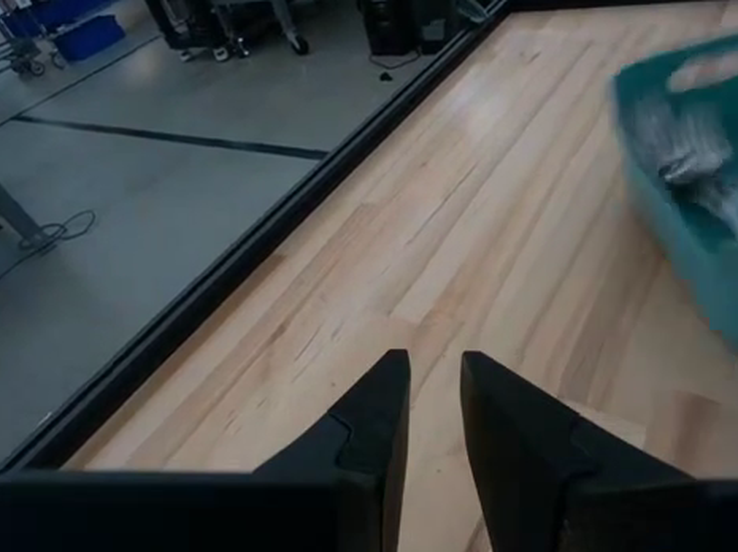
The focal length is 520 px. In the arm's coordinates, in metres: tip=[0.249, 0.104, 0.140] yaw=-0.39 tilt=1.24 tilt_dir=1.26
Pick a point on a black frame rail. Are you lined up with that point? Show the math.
Black frame rail: at (69, 427)
Where the gripper would land if lowered straight down: below the picture
Error right in the picture ≈ -0.251 m
Error up in the picture ≈ 0.118 m
Picture right, in the arm's axes = (cos(yaw), sin(yaw)) = (cos(-0.39), sin(-0.39)) = (0.925, -0.380)
Picture up, in the arm's axes = (-sin(yaw), cos(yaw)) = (0.380, 0.925)
Move = error right * picture right + error up * picture up = -0.251 * (0.925, -0.380) + 0.118 * (0.380, 0.925) = (-0.187, 0.205) m
Target = tip + move = (0.249, 0.104) + (-0.187, 0.205) = (0.062, 0.309) m
Distance to move = sqrt((-0.187)^2 + 0.205^2) = 0.277 m
Lined up (within 0.02 m)? 0.277 >= 0.02, so no
